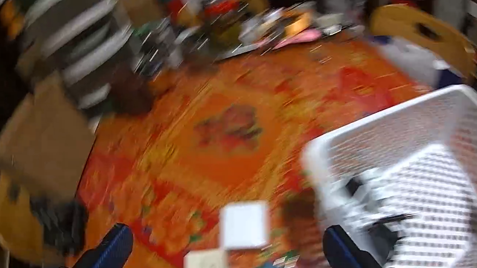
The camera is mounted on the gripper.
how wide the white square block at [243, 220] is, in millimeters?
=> 59 mm
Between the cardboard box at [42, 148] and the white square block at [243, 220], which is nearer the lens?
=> the white square block
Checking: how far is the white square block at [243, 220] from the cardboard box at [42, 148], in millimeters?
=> 399 mm
